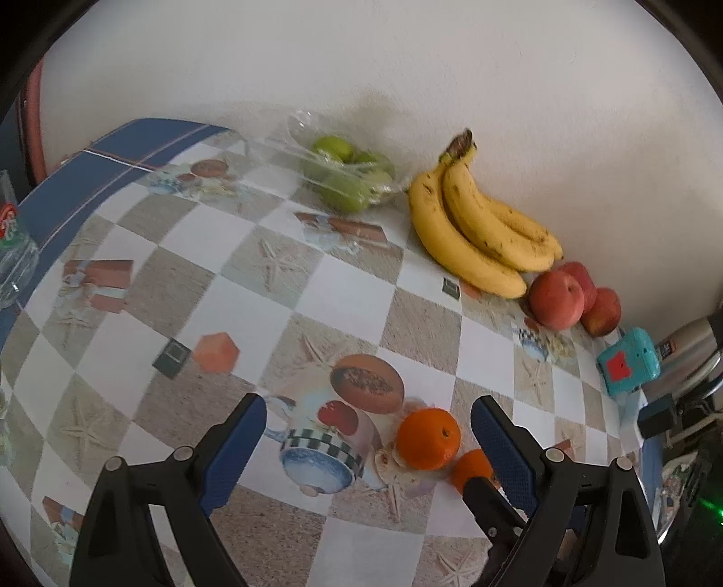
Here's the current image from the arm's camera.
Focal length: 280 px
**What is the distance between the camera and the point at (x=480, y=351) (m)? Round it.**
About 0.23 m.

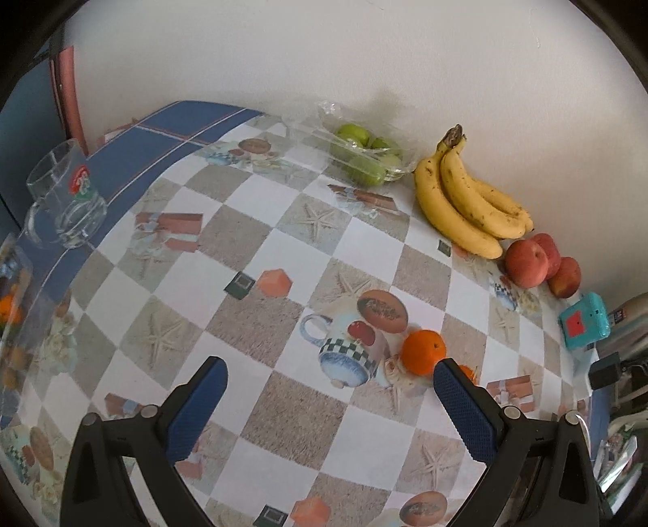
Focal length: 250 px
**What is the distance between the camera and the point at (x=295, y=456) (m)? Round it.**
About 0.16 m.

